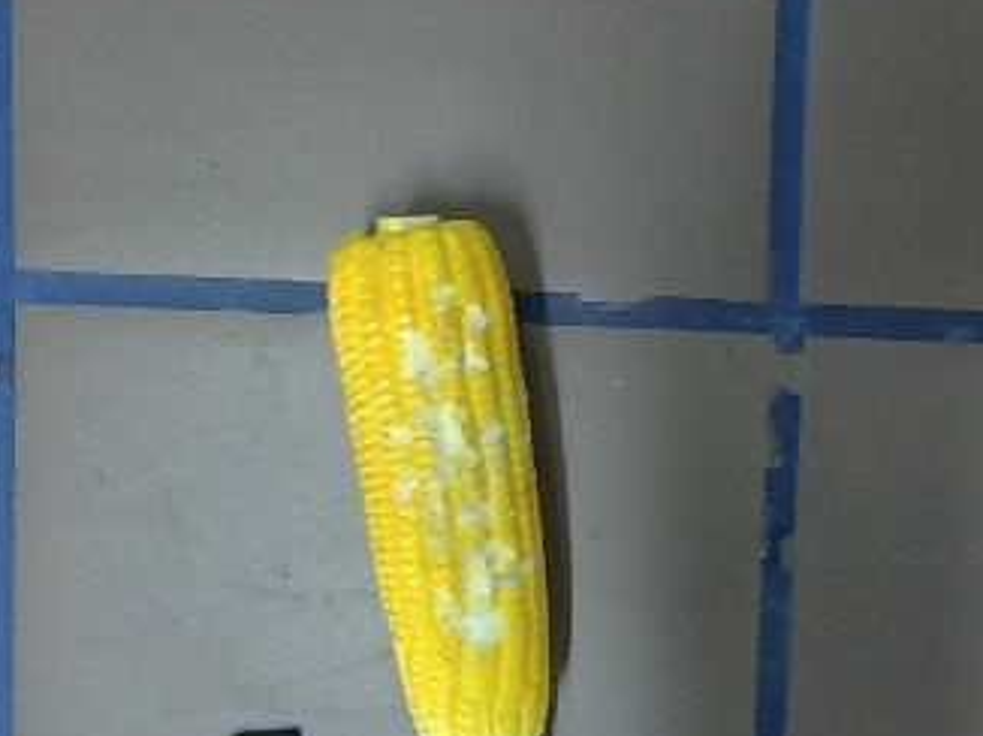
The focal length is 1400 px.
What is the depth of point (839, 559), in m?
0.429
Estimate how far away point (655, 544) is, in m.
0.430
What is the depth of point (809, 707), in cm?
43.3
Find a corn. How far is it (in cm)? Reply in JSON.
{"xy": [420, 297], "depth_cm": 37.9}
